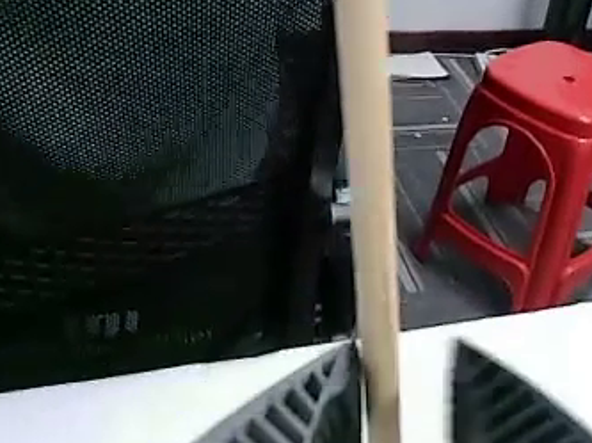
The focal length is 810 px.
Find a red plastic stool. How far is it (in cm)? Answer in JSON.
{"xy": [568, 107], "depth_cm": 130.3}
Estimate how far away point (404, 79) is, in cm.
205.8
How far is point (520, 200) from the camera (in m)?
1.633
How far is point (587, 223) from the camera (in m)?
1.684
